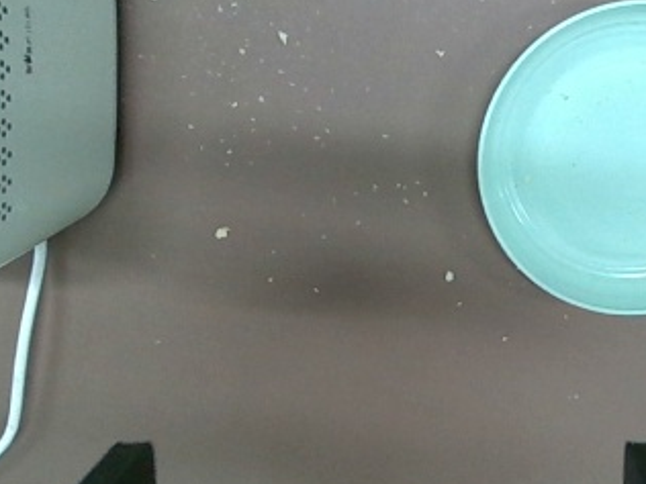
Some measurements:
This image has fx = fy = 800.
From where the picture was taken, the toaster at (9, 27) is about 37.2 centimeters away.
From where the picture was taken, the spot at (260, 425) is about 58.0 centimeters away.
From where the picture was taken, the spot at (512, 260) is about 49.3 centimeters away.
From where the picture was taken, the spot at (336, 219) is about 52.5 centimeters away.
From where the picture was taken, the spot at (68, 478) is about 61.3 centimeters away.
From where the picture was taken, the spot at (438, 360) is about 54.6 centimeters away.
